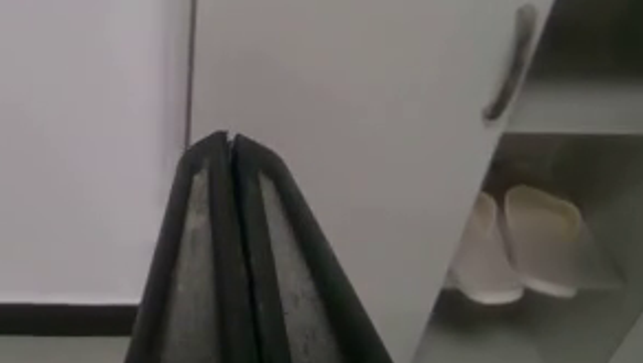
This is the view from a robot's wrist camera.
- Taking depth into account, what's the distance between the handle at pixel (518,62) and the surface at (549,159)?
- 47.1 centimeters
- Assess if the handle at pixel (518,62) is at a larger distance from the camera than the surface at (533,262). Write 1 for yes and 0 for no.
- 0
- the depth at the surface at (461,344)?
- 102.7 centimeters
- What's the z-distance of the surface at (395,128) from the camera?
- 57.5 centimeters
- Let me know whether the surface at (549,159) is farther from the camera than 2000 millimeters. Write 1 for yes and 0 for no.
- 0
